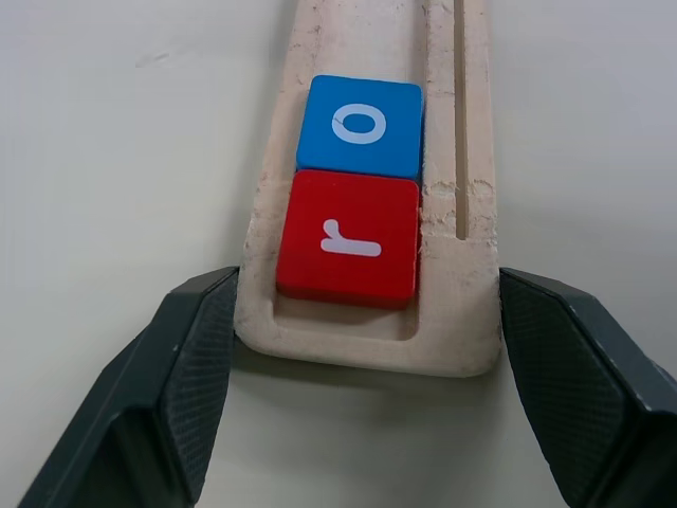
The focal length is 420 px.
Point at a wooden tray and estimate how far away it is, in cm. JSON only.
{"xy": [428, 42], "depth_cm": 12.8}
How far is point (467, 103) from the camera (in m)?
0.119
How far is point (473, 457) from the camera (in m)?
0.091
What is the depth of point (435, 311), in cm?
9.4
